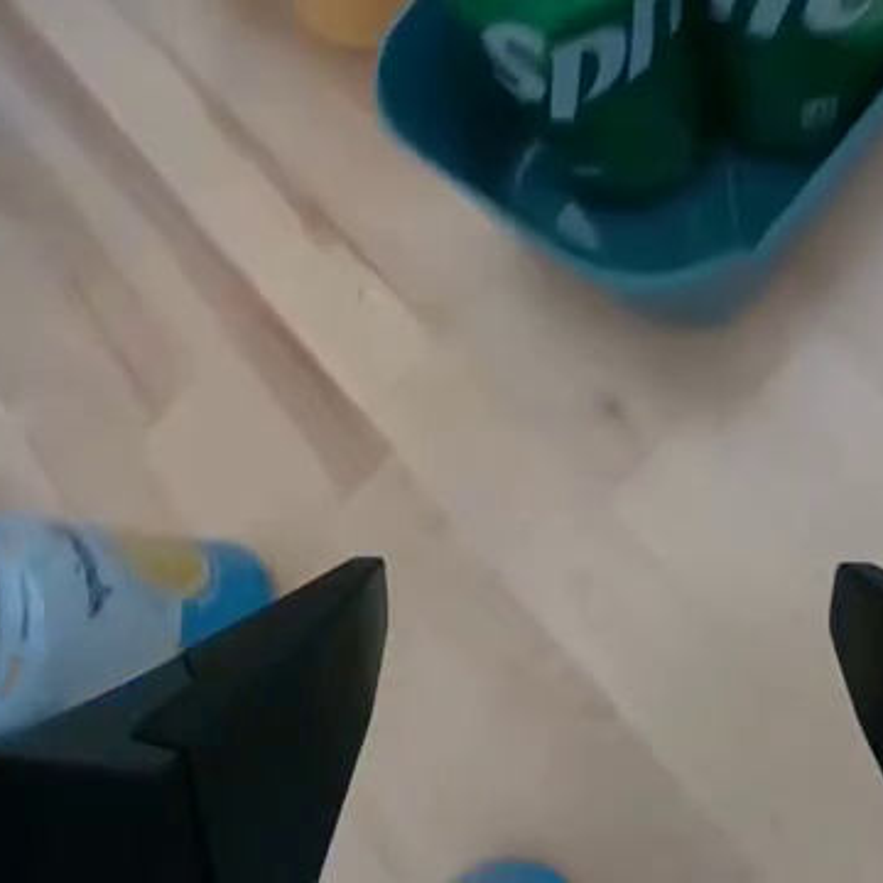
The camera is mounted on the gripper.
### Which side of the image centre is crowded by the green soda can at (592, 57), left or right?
right

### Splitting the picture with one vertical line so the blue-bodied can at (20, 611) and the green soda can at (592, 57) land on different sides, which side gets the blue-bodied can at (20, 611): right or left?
left

